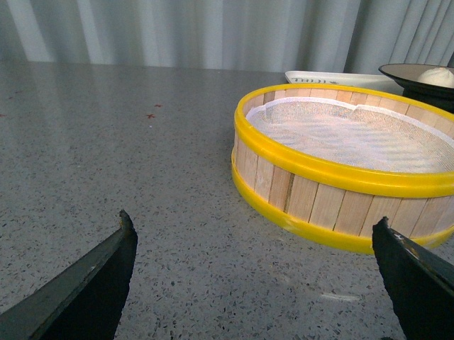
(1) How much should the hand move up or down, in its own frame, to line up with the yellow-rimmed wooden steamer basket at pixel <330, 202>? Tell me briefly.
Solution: Move the gripper 45 mm down.
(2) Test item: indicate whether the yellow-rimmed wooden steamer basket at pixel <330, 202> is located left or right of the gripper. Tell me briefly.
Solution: Right, that's it.
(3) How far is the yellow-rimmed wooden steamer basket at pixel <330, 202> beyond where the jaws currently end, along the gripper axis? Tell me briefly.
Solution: Still 82 mm.
